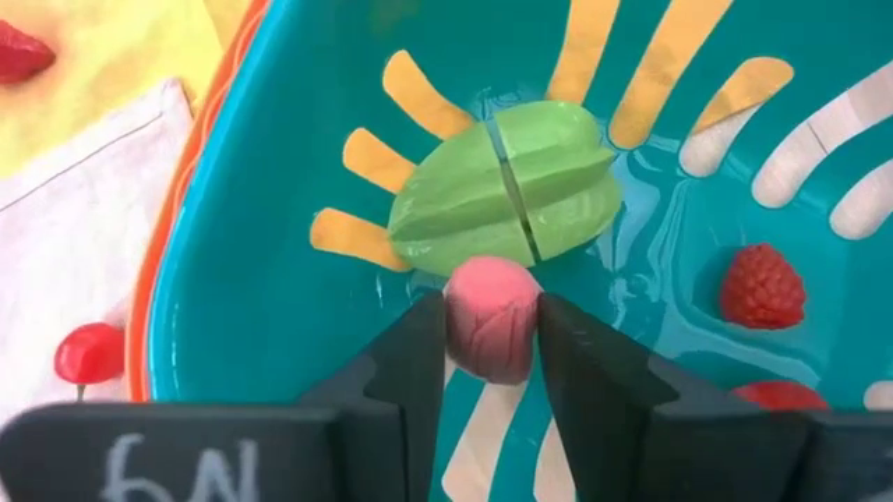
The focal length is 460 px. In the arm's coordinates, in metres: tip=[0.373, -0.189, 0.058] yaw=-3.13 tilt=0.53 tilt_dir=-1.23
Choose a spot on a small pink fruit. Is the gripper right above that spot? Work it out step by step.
Small pink fruit: pixel (491, 315)
Spot straight below the gripper: (487, 327)
Offset right in the picture ~ 0.002 m
Offset up in the picture ~ 0.003 m
Picture right, in the arm's axes = (cos(yaw), sin(yaw)) = (cos(-3.13), sin(-3.13)) = (-1.000, -0.012)
Picture up, in the arm's axes = (-sin(yaw), cos(yaw)) = (0.012, -1.000)
Move = offset right * picture right + offset up * picture up = 0.002 * (-1.000, -0.012) + 0.003 * (0.012, -1.000) = (-0.002, -0.003) m
New position = tip + move = (0.373, -0.189) + (-0.002, -0.003) = (0.371, -0.192) m
Length of the move = sqrt((-0.002)**2 + (-0.003)**2) = 0.004 m
Lined up (within 0.02 m)? 0.004 < 0.02, so yes
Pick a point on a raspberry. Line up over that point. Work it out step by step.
Raspberry: pixel (762, 286)
Spot straight below the gripper: (487, 327)
Offset right in the picture ~ 0.085 m
Offset up in the picture ~ 0.012 m
Picture right, in the arm's axes = (cos(yaw), sin(yaw)) = (cos(-3.13), sin(-3.13)) = (-1.000, -0.012)
Picture up, in the arm's axes = (-sin(yaw), cos(yaw)) = (0.012, -1.000)
Move = offset right * picture right + offset up * picture up = 0.085 * (-1.000, -0.012) + 0.012 * (0.012, -1.000) = (-0.085, -0.013) m
New position = tip + move = (0.373, -0.189) + (-0.085, -0.013) = (0.288, -0.202) m
Length of the move = sqrt((-0.085)**2 + (-0.013)**2) = 0.086 m
Lined up to begin with (within 0.02 m)? 0.086 >= 0.02, so no
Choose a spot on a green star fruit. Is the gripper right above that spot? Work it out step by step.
Green star fruit: pixel (507, 207)
Spot straight below the gripper: (487, 327)
Offset right in the picture ~ 0.004 m
Offset up in the picture ~ 0.036 m
Picture right, in the arm's axes = (cos(yaw), sin(yaw)) = (cos(-3.13), sin(-3.13)) = (-1.000, -0.012)
Picture up, in the arm's axes = (-sin(yaw), cos(yaw)) = (0.012, -1.000)
Move = offset right * picture right + offset up * picture up = 0.004 * (-1.000, -0.012) + 0.036 * (0.012, -1.000) = (-0.004, -0.036) m
New position = tip + move = (0.373, -0.189) + (-0.004, -0.036) = (0.369, -0.225) m
Length of the move = sqrt((-0.004)**2 + (-0.036)**2) = 0.036 m
Lined up (within 0.02 m)? 0.036 >= 0.02, so no
